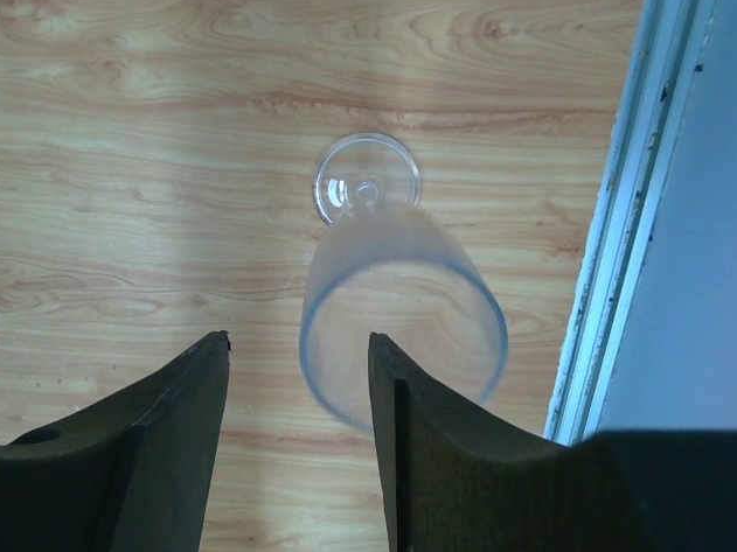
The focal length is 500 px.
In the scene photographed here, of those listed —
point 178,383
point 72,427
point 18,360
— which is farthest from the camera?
point 18,360

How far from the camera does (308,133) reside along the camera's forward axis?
1.020 ft

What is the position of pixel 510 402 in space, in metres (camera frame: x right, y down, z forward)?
(0.105, 0.094, 0.389)

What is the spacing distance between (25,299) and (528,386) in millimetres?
371

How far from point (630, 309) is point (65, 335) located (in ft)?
1.388

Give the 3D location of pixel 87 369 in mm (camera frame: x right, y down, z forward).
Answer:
(-211, 70, 356)

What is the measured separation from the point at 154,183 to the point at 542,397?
31.6 cm

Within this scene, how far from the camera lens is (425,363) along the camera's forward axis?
0.373 m

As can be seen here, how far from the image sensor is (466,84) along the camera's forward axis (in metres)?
0.309

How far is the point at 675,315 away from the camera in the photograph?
367 millimetres

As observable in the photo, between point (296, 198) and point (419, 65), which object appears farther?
point (296, 198)

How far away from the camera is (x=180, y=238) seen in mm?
327

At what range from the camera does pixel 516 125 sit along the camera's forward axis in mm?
320

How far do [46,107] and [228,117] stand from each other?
0.115 metres

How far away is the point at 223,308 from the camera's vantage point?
0.347 metres

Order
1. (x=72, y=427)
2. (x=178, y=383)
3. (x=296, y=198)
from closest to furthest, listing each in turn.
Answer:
(x=72, y=427) → (x=178, y=383) → (x=296, y=198)

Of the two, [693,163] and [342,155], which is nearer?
[342,155]

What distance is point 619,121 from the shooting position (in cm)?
32.6

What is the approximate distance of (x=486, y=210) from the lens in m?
0.337

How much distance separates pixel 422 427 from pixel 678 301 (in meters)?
0.351

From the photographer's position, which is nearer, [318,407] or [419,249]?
[419,249]

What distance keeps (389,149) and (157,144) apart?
0.483ft

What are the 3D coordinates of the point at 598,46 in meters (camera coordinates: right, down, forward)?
(0.134, -0.136, 0.308)
